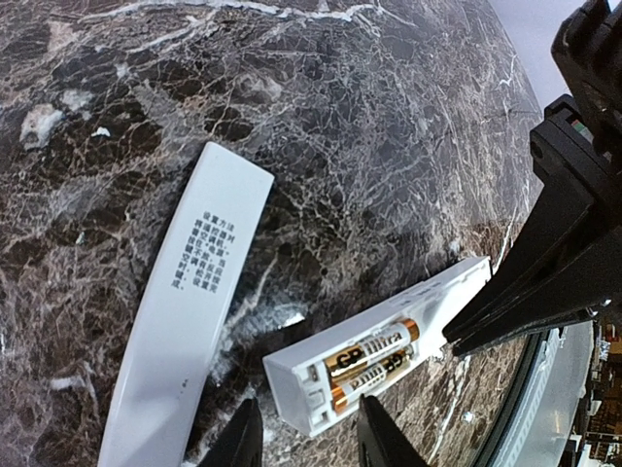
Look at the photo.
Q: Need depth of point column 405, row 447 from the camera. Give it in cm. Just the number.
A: 6.3
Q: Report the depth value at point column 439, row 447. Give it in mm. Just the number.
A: 181
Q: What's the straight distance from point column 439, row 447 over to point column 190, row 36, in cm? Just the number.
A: 27.1
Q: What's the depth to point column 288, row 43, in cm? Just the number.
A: 14.2
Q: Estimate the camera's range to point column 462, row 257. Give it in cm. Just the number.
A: 20.7
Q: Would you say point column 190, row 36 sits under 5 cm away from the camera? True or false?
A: False
